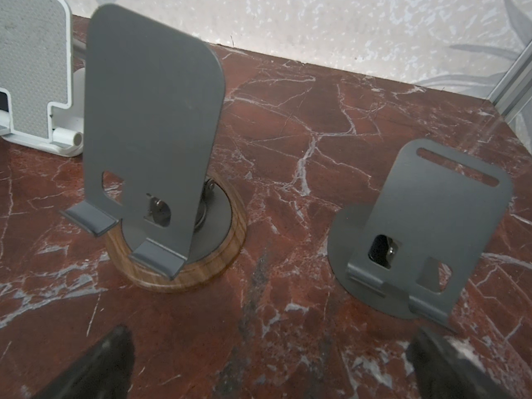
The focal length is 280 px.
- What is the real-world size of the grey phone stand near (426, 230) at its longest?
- 4.1 inches
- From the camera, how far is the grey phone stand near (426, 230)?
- 6.0 inches
